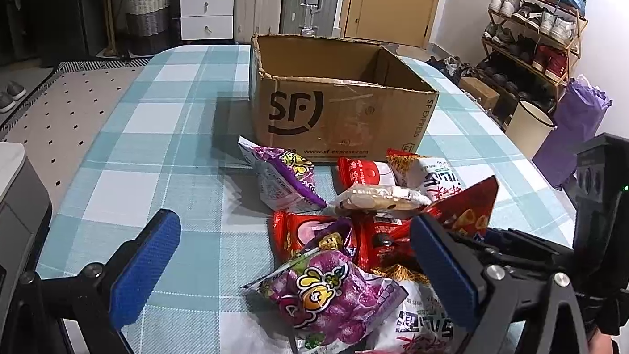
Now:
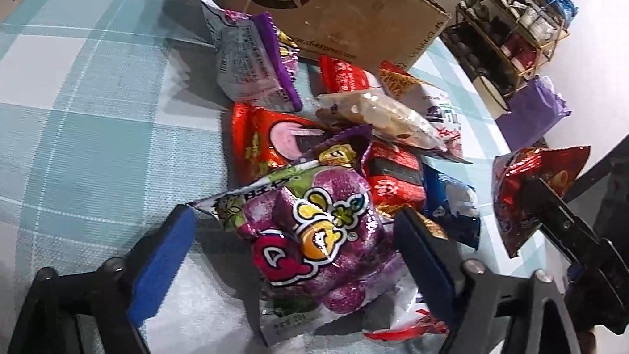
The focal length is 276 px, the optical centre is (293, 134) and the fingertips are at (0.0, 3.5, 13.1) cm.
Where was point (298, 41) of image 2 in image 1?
[318, 153]
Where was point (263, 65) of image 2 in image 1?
[286, 187]
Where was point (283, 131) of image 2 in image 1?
[306, 229]
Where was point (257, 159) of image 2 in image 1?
[289, 249]
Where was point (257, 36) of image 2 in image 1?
[276, 171]
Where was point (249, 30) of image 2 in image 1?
[269, 169]
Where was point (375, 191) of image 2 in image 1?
[376, 258]
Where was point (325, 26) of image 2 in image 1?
[334, 137]
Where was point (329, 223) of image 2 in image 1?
[323, 287]
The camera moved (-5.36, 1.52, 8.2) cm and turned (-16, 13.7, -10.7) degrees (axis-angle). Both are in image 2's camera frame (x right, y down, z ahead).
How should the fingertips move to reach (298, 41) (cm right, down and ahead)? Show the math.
Same point in image 1: (318, 153)
Lens distortion: small
With the camera's turn undone = (318, 153) rotated by (16, -13.7, 10.7) degrees = (255, 73)
Disparity in x = 255 - 298 = -43 px
Pixels from centre = 255 - 293 = -38 px
Depth = (focal length * move right - pixels from centre * move ahead) / disparity = (276 * (-5.36) - (-38) * 8.2) / (-43) = (-1479.36 - (-311.6)) / (-43) = -1167.76 / (-43) = 27.2 cm
Right of the camera: about 0.5 cm
Down from the camera: about -9.5 cm
Offset = (right, down, depth) - fingertips = (0.5, -9.5, 27.2) - (0.0, 3.5, 13.1) = (0.5, -13.0, 14.1) cm
Would the fingertips close on that exact spot? no
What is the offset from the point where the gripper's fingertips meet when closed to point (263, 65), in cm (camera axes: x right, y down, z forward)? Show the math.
Same point in image 1: (286, 187)
Lens distortion: small
With the camera's turn undone = (286, 187) rotated by (16, -13.7, 10.7) degrees = (216, 101)
Disparity in x = 216 - 263 = -47 px
Pixels from centre = 216 - 293 = -77 px
Depth = (focal length * move right - pixels from centre * move ahead) / disparity = (276 * (-5.36) - (-77) * 8.2) / (-47) = (-1479.36 - (-631.4)) / (-47) = -847.96 / (-47) = 18.0 cm
Right of the camera = (x - centre x) * depth / focal length = (263 - 293) * 18.0 / 276 = -2.0 cm
Down from the camera = (y - centre y) * depth / focal length = (65 - 134) * 18.0 / 276 = -4.5 cm
Offset = (right, down, depth) - fingertips = (-2.0, -4.5, 18.0) - (0.0, 3.5, 13.1) = (-2.0, -8.0, 4.9) cm
Would the fingertips close on that exact spot? no
